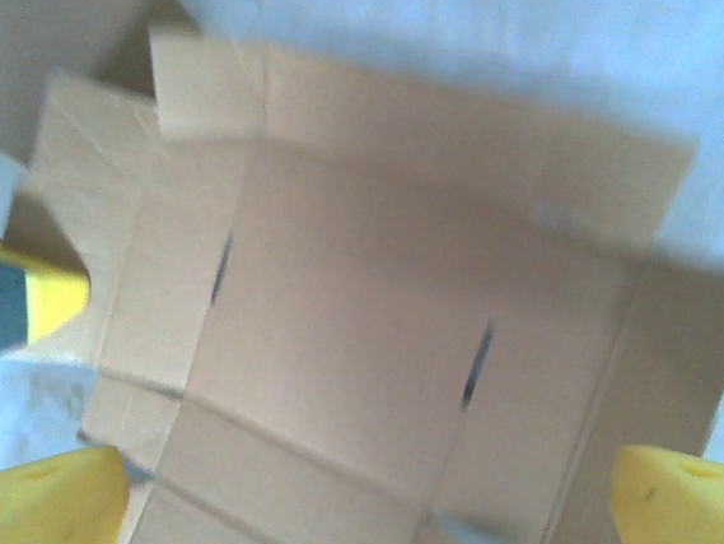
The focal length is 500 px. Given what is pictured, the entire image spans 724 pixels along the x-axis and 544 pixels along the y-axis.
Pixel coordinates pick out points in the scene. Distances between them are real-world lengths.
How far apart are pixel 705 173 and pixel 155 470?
339 mm

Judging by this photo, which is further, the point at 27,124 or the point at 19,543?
the point at 27,124

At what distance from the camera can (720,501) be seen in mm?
68

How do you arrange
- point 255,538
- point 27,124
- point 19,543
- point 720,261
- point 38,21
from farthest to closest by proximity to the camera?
point 38,21, point 27,124, point 255,538, point 720,261, point 19,543

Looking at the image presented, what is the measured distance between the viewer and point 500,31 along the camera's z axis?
0.310 metres

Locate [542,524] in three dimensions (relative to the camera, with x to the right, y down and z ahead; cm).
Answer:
(8.4, 11.7, 22.7)

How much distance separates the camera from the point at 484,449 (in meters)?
0.242

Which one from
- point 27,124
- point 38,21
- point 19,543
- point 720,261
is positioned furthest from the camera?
point 38,21

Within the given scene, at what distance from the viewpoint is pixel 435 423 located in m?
0.249

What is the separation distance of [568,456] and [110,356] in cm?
24.8

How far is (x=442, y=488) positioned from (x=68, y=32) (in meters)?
0.373

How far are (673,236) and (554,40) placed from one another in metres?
0.137

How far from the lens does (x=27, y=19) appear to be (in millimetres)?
357

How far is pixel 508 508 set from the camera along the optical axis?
23.3 centimetres

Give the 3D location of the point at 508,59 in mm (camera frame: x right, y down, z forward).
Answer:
(89, -128, 303)

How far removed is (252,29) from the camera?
1.206 feet

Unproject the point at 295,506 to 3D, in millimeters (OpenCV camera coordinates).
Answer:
(-35, 123, 260)

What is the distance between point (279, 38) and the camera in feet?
1.174

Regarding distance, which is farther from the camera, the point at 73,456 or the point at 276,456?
the point at 276,456

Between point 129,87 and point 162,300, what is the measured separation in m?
0.162

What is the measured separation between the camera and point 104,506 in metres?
0.087

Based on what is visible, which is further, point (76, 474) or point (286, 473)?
point (286, 473)
